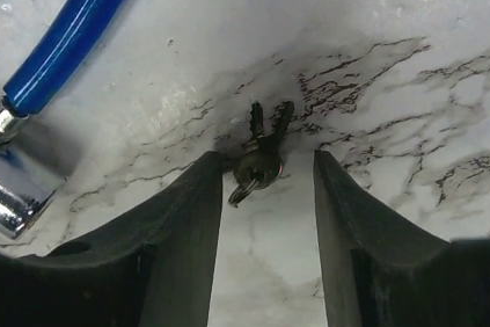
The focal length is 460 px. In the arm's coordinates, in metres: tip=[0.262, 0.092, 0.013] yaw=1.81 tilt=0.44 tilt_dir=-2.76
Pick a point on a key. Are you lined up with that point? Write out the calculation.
Key: at (257, 169)
Where the gripper would land: (267, 163)
Error right in the image: about -0.002 m
Error up in the image: about -0.001 m
Image right, in the arm's axes = (cos(yaw), sin(yaw)) = (cos(1.81), sin(1.81)) = (-0.237, 0.972)
Image up, in the arm's axes = (-sin(yaw), cos(yaw)) = (-0.972, -0.237)
Move = error right * image right + error up * image up = -0.002 * (-0.237, 0.972) + (-0.001) * (-0.972, -0.237) = (0.001, -0.002) m
New position = tip + move = (0.262, 0.092) + (0.001, -0.002) = (0.263, 0.090) m
Length of the move = sqrt(0.001^2 + (-0.002)^2) = 0.002 m
Lined up (within 0.02 m)? 0.002 < 0.02, so yes
